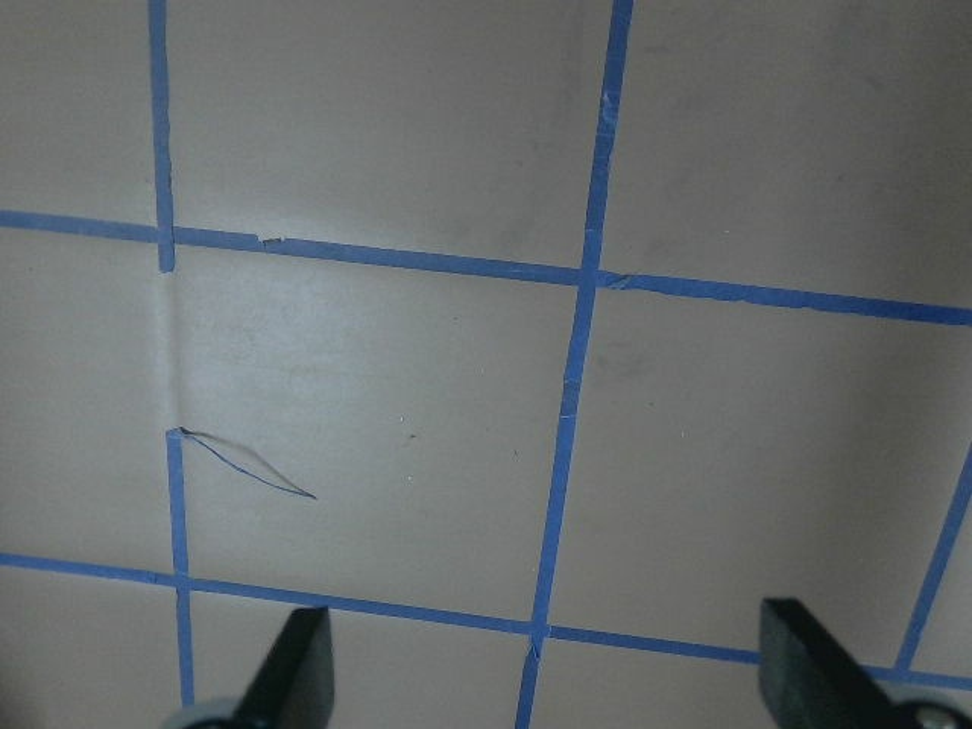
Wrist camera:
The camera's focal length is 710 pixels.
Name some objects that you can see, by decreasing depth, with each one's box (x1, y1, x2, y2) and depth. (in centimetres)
- blue tape: [176, 585, 194, 706]; 49.8 cm
- blue tape: [0, 553, 175, 588]; 49.1 cm
- blue tape: [550, 626, 759, 665]; 47.2 cm
- blue tape: [515, 0, 633, 729]; 46.8 cm
- blue tape: [872, 670, 972, 691]; 46.0 cm
- blue tape: [895, 447, 972, 670]; 45.7 cm
- blue tape: [166, 428, 188, 577]; 45.1 cm
- blue tape: [0, 210, 158, 243]; 41.3 cm
- blue tape: [175, 228, 579, 286]; 40.2 cm
- blue tape: [598, 272, 972, 327]; 39.5 cm
- blue tape: [149, 0, 175, 272]; 38.1 cm

